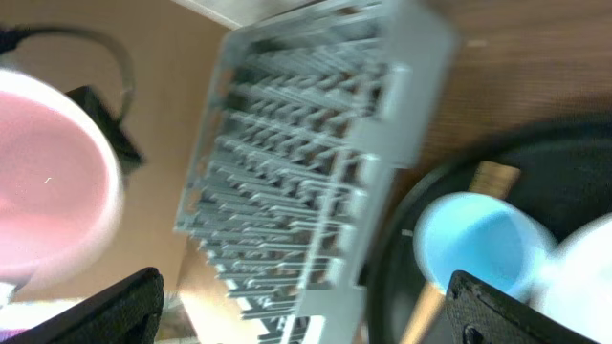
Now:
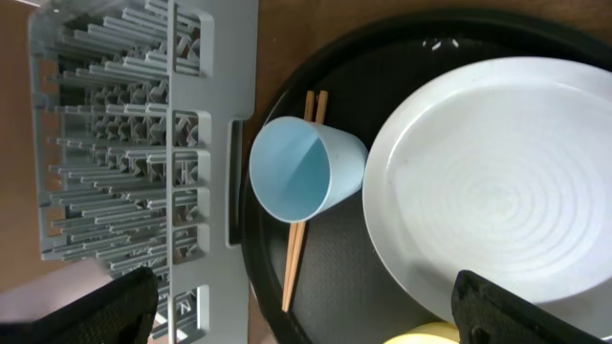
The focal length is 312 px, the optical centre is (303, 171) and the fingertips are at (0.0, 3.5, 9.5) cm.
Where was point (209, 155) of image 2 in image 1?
[367, 196]
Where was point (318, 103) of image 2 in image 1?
[499, 177]
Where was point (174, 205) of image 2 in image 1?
[321, 234]
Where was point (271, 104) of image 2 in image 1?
[438, 161]
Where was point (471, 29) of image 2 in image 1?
out of view
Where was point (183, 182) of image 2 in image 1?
[333, 213]
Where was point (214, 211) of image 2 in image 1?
[353, 250]
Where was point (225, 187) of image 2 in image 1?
[365, 229]
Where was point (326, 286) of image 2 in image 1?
out of view
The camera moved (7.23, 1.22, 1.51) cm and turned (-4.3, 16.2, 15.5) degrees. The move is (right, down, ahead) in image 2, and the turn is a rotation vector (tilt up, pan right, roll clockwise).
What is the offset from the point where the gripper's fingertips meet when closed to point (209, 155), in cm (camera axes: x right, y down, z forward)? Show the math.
In image 1: (367, 196)
Lens distortion: small
Corrected for the turn = (367, 196) rotated by (4.3, -16.2, -15.5) degrees = (280, 167)
Disparity in x = 280 − 209 = 71 px
Pixels from centre = 280 − 303 = -23 px
Depth = (focal length × move right − pixels from centre × move ahead) ÷ disparity = (312 × 7.23 − (-23) × 1.51) ÷ 71 = (2255.76 − (-34.73)) ÷ 71 = 2290.49 ÷ 71 = 32.3 cm
Right of the camera = (x − centre x) × depth ÷ focal length = (209 − 303) × 32.3 ÷ 312 = -9.7 cm
Down from the camera = (y − centre y) × depth ÷ focal length = (155 − 171) × 32.3 ÷ 312 = -1.7 cm
From the fingertips = (right, down, depth) − fingertips = (-9.7, -1.7, 32.3) − (0.0, 3.5, 9.5) = (-9.7, -5.2, 22.8) cm
If I closed now, would that point be between the fingertips? no
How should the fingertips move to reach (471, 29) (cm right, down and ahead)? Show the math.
In image 1: out of view, so can't triangulate
Depth by eye ≈ 21.4 cm
Right of the camera ≈ 11.7 cm
Down from the camera ≈ -9.9 cm
From the fingertips = (right, down, depth) − fingertips = (11.7, -9.9, 21.4) − (0.0, 3.5, 9.5) = (11.7, -13.4, 11.9) cm
If I closed now, would that point be between the fingertips? no
